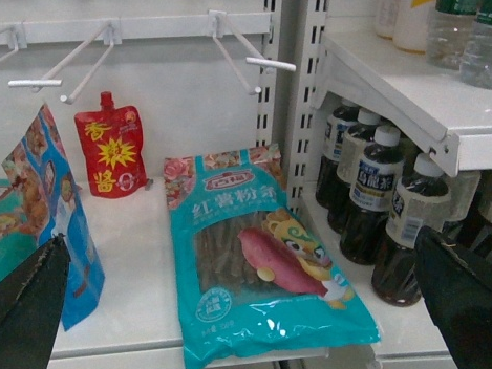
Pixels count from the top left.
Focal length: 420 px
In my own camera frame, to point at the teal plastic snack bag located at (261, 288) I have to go down.
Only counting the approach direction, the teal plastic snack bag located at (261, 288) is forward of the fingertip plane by 250 mm.
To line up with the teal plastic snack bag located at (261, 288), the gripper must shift right.
